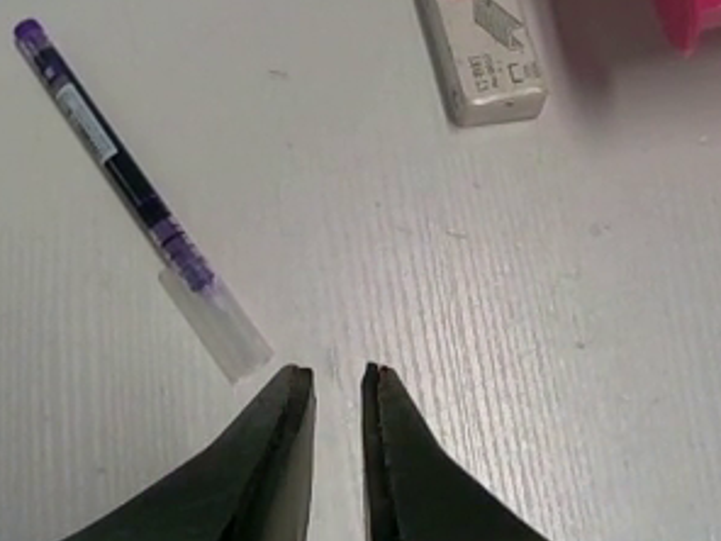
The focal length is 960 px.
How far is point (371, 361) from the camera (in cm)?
30.6
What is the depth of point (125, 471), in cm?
29.1
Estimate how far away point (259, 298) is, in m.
0.31
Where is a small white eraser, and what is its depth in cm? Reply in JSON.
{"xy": [483, 49], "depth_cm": 32.4}
